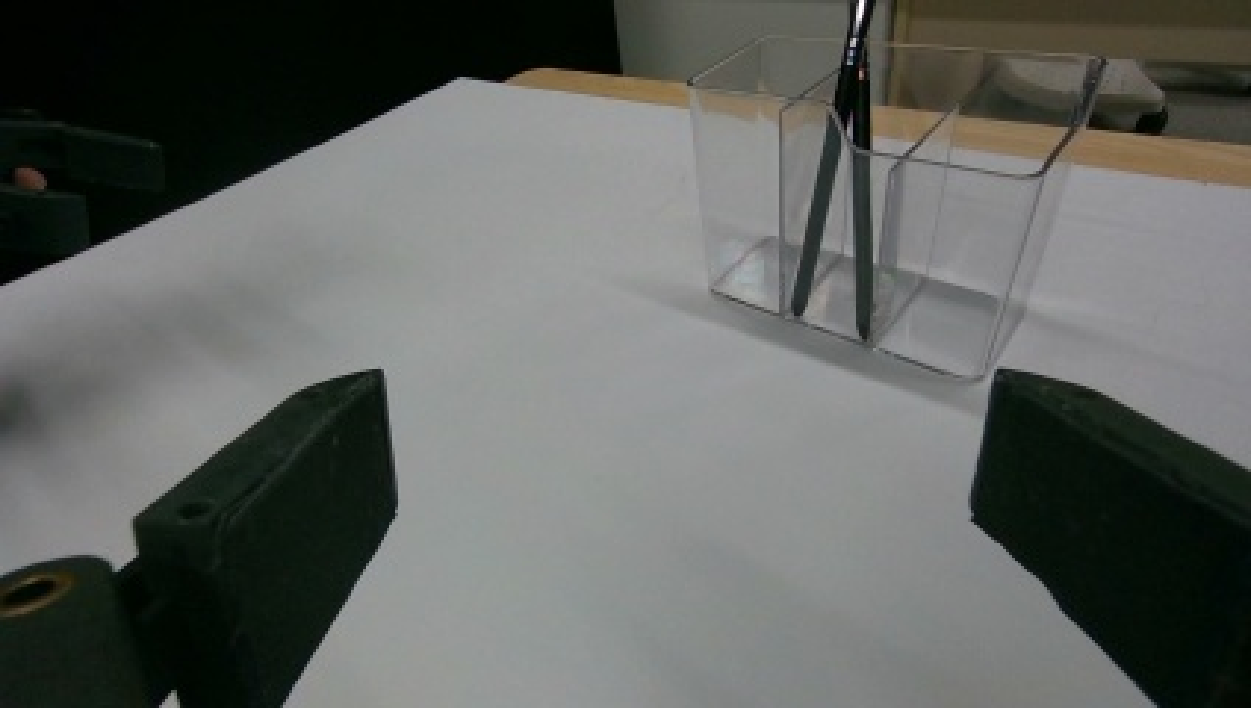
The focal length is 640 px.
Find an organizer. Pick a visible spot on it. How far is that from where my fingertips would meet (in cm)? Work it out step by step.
Where the fingertips would meet: at (674, 402), depth ≈ 11.2 cm
Organizer: at (939, 196), depth ≈ 20.4 cm
Forward = object depth - fingertip depth = 20.4 - 11.2 = 9.2 cm
Right of the fingertips ≈ 9.3 cm
Down from the fingertips ≈ -5.9 cm
Distance = √(forward² + right² + down²) = √(9.2² + 9.3² + (-5.9)²) = 14.4 cm
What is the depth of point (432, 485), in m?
0.246
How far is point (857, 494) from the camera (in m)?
0.213
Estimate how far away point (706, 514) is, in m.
0.217
